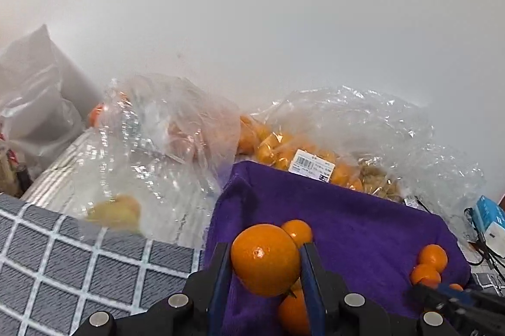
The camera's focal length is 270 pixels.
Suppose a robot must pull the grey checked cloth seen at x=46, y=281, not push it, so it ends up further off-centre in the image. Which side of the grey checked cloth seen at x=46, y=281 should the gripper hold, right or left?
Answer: left
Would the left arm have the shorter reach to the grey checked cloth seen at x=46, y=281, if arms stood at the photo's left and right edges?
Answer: yes
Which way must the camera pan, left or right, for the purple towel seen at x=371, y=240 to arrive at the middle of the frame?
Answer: right
